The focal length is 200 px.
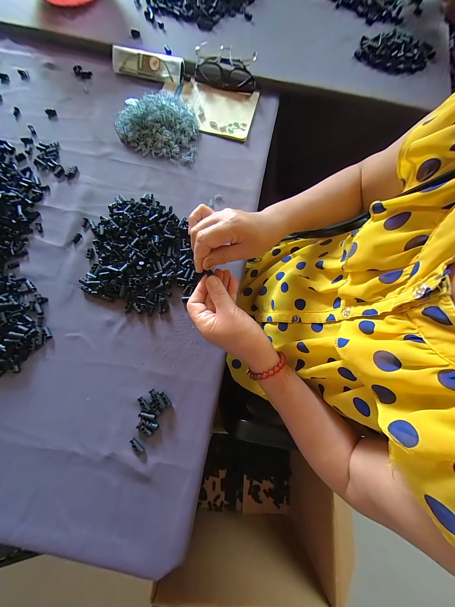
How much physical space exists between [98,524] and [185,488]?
0.412 feet

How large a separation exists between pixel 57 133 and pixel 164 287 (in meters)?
0.408

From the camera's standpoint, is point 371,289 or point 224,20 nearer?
point 371,289

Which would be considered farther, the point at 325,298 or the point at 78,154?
the point at 78,154

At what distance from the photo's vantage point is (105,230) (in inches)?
13.62

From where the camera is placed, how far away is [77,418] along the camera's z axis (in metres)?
0.299

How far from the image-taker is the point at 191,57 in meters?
0.498

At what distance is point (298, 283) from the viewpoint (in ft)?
1.088

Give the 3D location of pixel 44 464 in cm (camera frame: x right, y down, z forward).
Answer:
(-26.6, 23.4, 28.4)

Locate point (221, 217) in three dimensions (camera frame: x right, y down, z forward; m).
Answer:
(-0.008, -0.104, 0.246)

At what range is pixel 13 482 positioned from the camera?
0.912 ft

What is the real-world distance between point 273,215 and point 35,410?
0.456 meters

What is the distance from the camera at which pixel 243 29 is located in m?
0.505

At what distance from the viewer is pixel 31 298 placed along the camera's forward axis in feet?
1.086

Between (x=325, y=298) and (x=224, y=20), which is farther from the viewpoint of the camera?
(x=224, y=20)

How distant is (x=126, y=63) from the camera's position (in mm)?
454

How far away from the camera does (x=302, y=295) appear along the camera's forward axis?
0.322 meters

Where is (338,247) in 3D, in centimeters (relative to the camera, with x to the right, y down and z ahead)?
(17.6, -8.8, 32.6)

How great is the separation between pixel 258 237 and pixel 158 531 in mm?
416

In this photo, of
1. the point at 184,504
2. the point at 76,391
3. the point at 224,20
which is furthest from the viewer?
the point at 224,20

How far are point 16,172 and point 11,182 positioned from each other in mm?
25

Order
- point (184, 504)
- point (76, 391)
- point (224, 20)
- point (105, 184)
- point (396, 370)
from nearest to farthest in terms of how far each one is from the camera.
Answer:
point (396, 370), point (184, 504), point (76, 391), point (105, 184), point (224, 20)

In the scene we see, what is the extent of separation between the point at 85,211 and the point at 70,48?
1.388ft
